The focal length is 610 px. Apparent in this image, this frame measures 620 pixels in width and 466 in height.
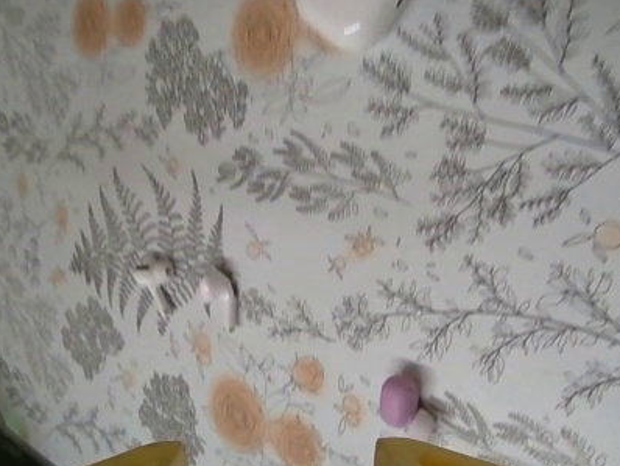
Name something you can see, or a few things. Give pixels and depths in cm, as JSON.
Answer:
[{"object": "flower-printed tablecloth", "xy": [519, 175], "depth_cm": 22.0}]

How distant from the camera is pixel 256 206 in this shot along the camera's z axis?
0.980 feet

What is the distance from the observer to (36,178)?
0.43 metres

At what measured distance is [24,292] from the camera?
457mm

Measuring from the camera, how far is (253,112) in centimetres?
29.5

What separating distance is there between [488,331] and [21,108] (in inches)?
14.44

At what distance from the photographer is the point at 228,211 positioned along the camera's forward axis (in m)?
0.31

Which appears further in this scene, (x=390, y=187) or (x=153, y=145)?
(x=153, y=145)

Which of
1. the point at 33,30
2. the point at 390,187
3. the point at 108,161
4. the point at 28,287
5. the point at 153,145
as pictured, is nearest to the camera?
the point at 390,187

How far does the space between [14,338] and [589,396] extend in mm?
424

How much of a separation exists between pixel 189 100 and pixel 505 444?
22.3cm

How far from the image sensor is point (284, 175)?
0.29 m

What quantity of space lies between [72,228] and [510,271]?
11.65 inches

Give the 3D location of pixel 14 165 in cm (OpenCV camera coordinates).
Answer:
(-22.4, -5.1, 44.7)

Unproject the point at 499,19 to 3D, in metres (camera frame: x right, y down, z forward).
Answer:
(0.067, -0.076, 0.219)

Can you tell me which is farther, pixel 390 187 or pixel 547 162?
pixel 390 187

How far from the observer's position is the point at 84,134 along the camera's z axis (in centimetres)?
38.5

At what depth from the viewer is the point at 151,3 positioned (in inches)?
13.13
